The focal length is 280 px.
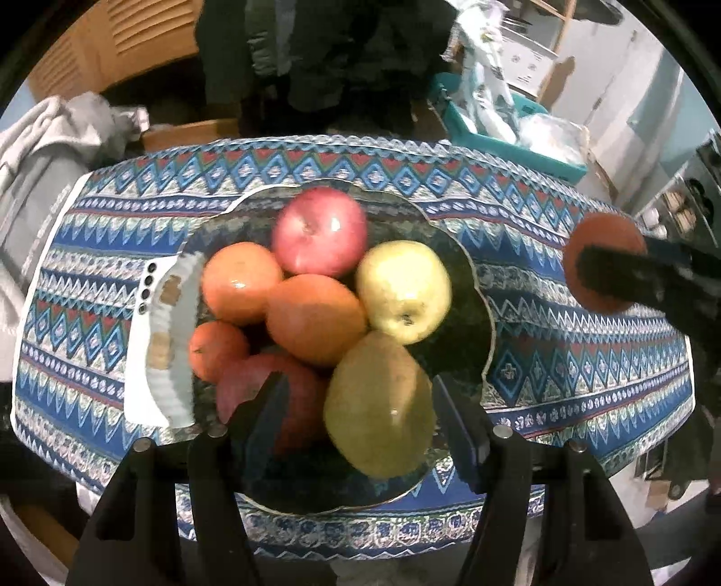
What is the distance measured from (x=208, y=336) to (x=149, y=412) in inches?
3.80

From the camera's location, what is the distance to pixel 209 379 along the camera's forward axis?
6.53 inches

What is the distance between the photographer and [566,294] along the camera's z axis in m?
0.253

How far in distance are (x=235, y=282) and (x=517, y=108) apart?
0.783 meters

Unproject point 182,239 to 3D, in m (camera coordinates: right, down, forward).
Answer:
(-0.182, -0.066, 0.238)

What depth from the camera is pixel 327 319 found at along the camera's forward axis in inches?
6.29

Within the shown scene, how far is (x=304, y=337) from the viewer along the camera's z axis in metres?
0.159

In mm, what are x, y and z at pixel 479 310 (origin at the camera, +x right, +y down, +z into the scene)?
(83, 4, 178)

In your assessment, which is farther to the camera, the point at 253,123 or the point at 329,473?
the point at 253,123

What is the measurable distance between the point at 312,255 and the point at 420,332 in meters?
0.086

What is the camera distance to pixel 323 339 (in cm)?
15.9

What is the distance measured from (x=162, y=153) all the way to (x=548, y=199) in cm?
52.0

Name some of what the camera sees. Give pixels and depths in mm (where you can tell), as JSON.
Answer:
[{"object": "dark red fruit", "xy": [252, 387]}, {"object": "white scalloped plate", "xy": [166, 351], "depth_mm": 187}, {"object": "dark scalloped bowl", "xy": [468, 288], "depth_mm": 187}, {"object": "red apple", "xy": [320, 230], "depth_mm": 178}, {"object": "yellow apple", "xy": [403, 290], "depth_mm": 158}, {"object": "pear", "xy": [378, 406], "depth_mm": 123}]

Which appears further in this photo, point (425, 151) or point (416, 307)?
point (425, 151)

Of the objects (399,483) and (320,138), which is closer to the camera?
(399,483)

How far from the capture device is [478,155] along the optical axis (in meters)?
0.289

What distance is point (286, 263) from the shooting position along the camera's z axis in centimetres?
18.9

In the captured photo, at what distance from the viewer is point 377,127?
2.095ft
